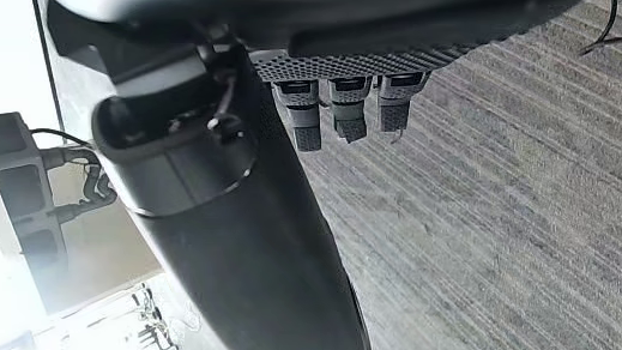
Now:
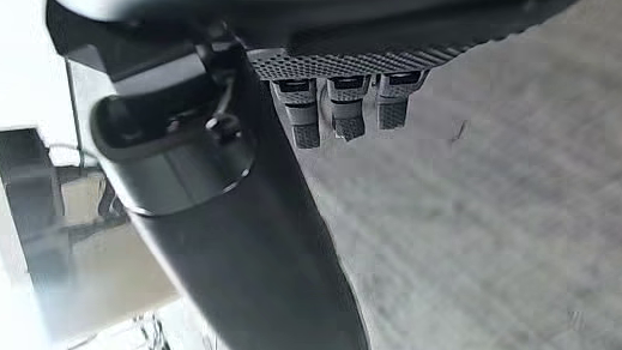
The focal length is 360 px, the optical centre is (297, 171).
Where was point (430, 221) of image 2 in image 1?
[378, 209]
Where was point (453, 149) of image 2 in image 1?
[395, 150]
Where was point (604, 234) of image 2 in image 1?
[506, 226]
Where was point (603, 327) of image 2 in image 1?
[505, 299]
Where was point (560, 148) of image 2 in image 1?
[475, 155]
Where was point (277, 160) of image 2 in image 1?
on the gripper
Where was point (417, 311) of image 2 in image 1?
[368, 283]
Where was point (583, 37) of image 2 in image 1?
[493, 66]
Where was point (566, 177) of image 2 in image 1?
[479, 180]
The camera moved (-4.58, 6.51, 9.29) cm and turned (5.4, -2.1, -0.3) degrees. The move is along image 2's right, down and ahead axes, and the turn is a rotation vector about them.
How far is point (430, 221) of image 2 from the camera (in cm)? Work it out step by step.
Same point in image 1: (378, 209)
Lens distortion: small
Without the rotation = (378, 209) rotated by (-5.4, 2.1, 0.3) degrees = (393, 245)
Parallax in x = 393 − 430 = -37 px
Pixels from centre = 393 − 297 = 96 px
Depth = (focal length × move right − pixels from centre × move ahead) / parallax = (360 × (-4.58) − 96 × 9.29) / (-37) = (-1648.8 − 891.84) / (-37) = -2540.64 / (-37) = 68.7 cm
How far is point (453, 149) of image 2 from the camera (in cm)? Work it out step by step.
Same point in image 1: (395, 150)
Lens distortion: small
Without the rotation = (395, 150) rotated by (-5.4, 2.1, 0.3) degrees = (409, 184)
Parallax in x = 409 − 453 = -44 px
Pixels from centre = 409 − 297 = 112 px
Depth = (focal length × move right − pixels from centre × move ahead) / parallax = (360 × (-4.58) − 112 × 9.29) / (-44) = (-1648.8 − 1040.48) / (-44) = -2689.28 / (-44) = 61.1 cm
